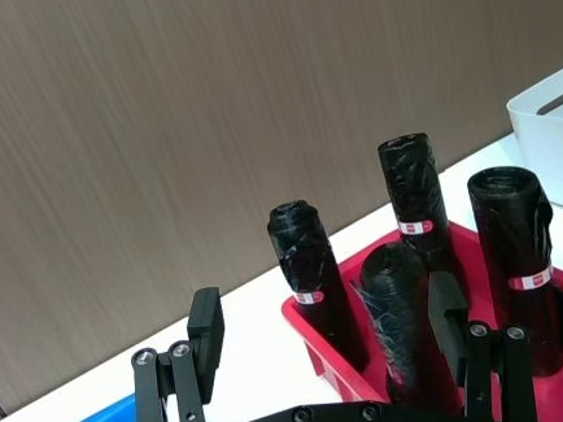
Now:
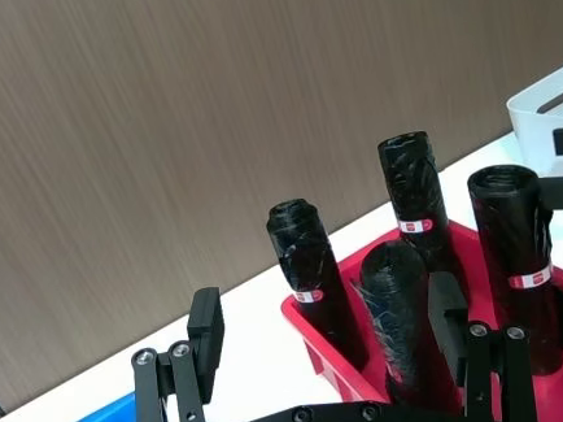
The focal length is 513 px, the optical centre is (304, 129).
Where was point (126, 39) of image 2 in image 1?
[127, 41]
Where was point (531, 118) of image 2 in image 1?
[531, 120]
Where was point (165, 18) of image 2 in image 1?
[166, 20]
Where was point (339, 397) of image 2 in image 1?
[339, 398]
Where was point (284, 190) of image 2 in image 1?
[285, 191]
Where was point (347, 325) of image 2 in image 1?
[347, 326]
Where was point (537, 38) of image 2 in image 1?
[537, 39]
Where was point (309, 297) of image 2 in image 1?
[309, 299]
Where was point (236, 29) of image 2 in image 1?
[237, 30]
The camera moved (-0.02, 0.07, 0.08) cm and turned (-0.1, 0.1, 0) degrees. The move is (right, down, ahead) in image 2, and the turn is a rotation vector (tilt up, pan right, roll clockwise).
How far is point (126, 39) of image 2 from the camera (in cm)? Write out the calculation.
Match in image 1: (127, 41)
Lens distortion: small
Without the rotation = (127, 41) rotated by (0.1, -0.1, 0) degrees = (126, 40)
Shift in y = 40 - 39 = 1 px, too small to triangulate
Depth by eye ≈ 50.0 cm
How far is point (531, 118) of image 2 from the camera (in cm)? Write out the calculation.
Match in image 1: (531, 120)
Lens distortion: small
Without the rotation = (531, 120) rotated by (0.1, -0.1, 0) degrees = (530, 119)
Shift in x = 530 - 531 = -1 px, too small to triangulate
Depth by eye ≈ 53.2 cm
